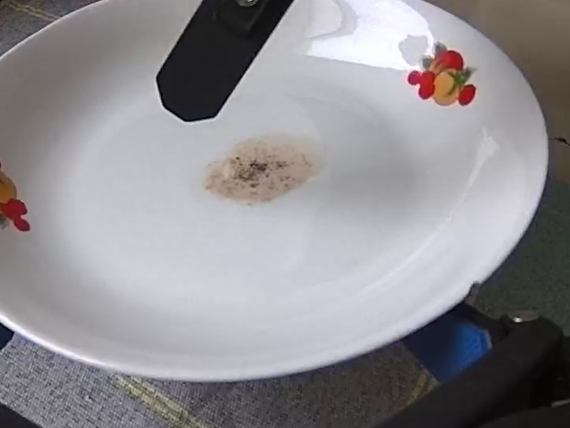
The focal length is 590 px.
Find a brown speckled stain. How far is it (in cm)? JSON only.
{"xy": [264, 167], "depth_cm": 17.8}
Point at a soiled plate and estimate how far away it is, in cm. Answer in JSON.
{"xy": [238, 208], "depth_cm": 16.5}
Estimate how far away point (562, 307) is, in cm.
19.5
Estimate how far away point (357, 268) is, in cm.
14.4
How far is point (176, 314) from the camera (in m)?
0.141
